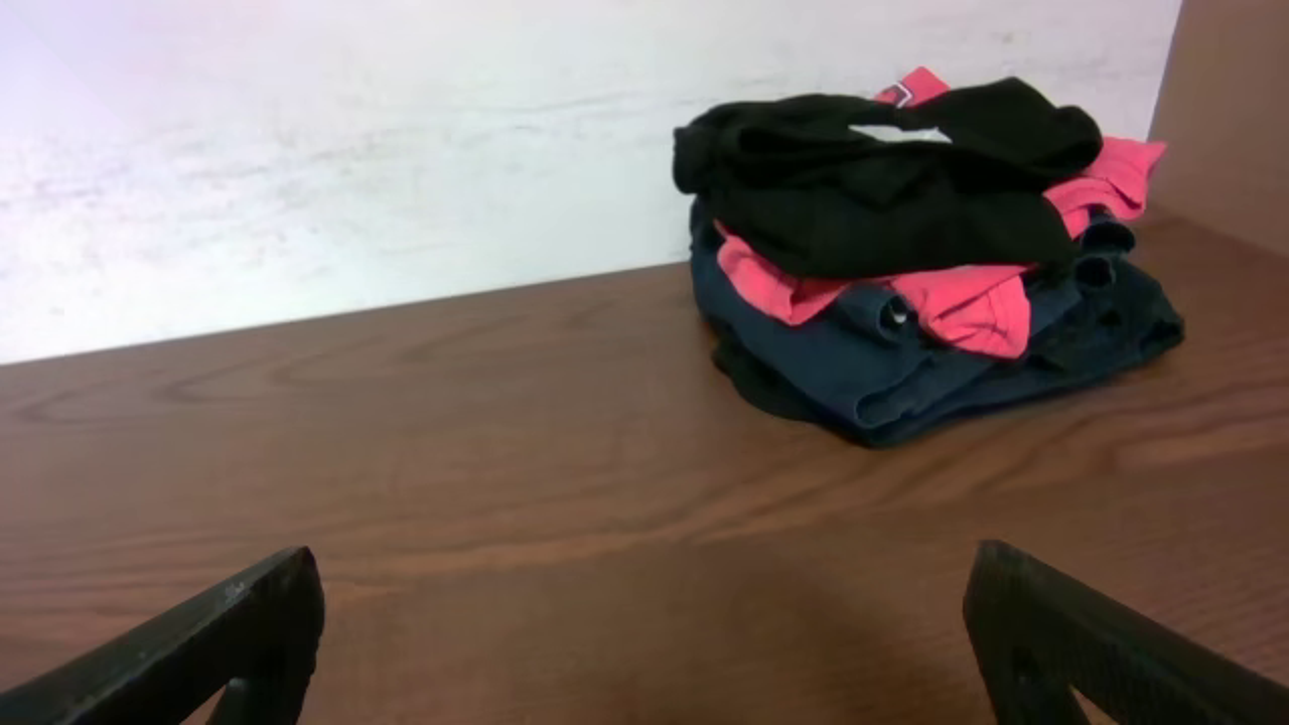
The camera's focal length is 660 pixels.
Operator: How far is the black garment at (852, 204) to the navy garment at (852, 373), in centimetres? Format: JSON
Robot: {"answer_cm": 8.8}
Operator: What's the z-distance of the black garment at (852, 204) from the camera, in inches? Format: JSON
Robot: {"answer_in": 13.4}
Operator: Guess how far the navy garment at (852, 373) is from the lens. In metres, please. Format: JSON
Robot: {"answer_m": 0.346}
